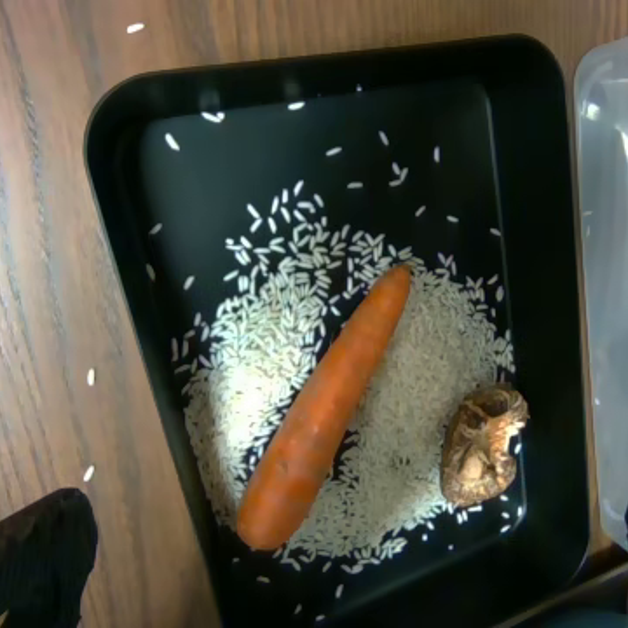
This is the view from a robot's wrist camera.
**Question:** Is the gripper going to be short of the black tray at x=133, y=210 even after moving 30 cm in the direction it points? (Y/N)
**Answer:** N

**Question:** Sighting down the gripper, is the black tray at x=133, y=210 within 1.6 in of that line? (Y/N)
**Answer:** N

